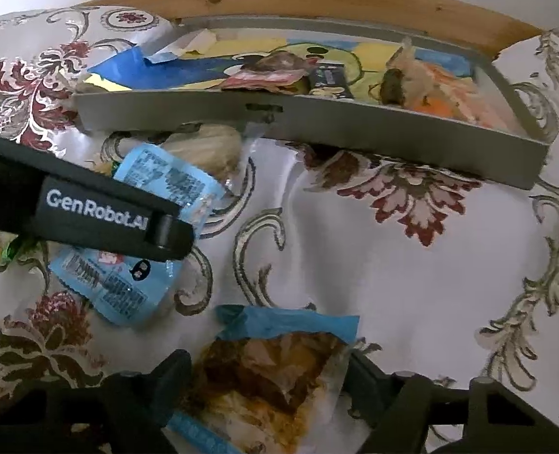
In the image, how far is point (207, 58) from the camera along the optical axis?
0.381m

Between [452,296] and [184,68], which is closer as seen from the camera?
[452,296]

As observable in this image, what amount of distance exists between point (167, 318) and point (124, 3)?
48.2 cm

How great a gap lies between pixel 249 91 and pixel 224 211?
81mm

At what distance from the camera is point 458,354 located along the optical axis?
0.494 ft

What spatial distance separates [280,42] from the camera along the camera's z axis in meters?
0.405

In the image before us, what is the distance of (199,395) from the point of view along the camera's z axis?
0.424 ft

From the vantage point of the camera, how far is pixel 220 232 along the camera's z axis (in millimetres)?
187

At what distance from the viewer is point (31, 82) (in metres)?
0.280

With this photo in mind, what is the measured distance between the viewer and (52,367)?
14.1 cm

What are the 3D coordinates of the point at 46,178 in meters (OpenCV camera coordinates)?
(-0.056, -0.013, 0.075)

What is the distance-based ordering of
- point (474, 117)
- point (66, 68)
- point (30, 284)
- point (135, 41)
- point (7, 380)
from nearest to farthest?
point (7, 380) < point (30, 284) < point (474, 117) < point (66, 68) < point (135, 41)

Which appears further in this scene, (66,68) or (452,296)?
(66,68)

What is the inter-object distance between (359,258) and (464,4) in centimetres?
40.1

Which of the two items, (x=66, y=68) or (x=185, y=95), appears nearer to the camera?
(x=185, y=95)

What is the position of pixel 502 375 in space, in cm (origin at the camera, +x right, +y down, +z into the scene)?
(10.5, 6.5, 13.5)

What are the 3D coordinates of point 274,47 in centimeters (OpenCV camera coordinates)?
(-0.4, -21.5, 39.8)

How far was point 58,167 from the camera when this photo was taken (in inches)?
2.97

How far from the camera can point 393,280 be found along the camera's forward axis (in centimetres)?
17.7

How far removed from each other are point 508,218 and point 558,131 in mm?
136

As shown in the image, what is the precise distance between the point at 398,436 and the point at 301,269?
0.427 feet

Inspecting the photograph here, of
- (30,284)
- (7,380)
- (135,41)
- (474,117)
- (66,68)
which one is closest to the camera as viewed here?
(7,380)

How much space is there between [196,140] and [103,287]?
0.096 meters
